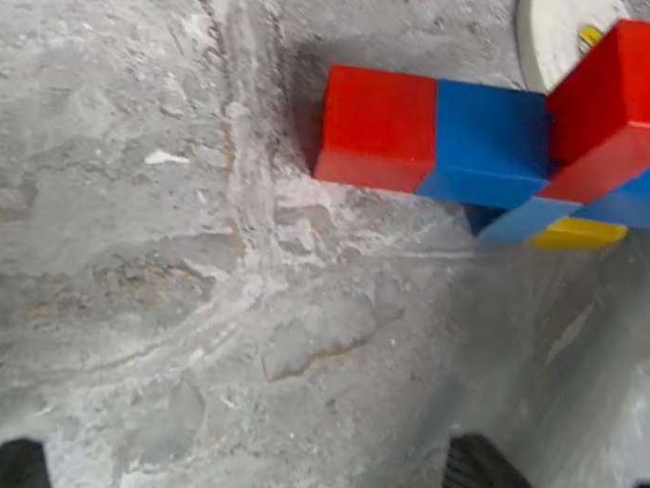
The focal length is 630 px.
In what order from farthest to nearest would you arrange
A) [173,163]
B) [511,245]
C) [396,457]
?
[511,245]
[396,457]
[173,163]

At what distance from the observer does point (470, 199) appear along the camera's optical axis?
24.1cm

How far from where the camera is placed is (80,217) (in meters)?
0.185

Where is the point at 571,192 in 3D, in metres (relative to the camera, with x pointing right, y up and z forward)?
(0.083, 0.019, 0.228)

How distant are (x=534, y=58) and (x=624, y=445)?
18.3cm

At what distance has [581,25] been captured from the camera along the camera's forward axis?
36.8 centimetres

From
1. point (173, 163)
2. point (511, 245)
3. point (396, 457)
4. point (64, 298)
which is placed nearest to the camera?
point (64, 298)

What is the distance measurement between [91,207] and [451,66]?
0.629 ft

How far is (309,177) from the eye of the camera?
24.3 cm

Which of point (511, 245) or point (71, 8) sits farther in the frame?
point (511, 245)

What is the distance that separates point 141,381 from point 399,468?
0.107 meters

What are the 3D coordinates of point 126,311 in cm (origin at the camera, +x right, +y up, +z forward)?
(-6.1, -1.8, 19.2)

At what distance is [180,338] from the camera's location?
20.3 cm

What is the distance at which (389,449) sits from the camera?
25.2cm

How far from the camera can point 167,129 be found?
206 mm

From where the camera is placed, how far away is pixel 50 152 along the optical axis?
0.181 metres

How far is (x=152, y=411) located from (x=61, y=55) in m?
0.106

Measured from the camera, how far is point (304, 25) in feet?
0.821

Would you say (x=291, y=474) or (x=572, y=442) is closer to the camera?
(x=291, y=474)

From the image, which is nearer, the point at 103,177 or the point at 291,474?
the point at 103,177

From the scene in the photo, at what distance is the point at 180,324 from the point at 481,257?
15.1cm

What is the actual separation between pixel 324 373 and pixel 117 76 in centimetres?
12.1

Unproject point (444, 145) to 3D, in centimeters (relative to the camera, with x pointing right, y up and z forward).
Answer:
(3.9, 3.3, 21.8)
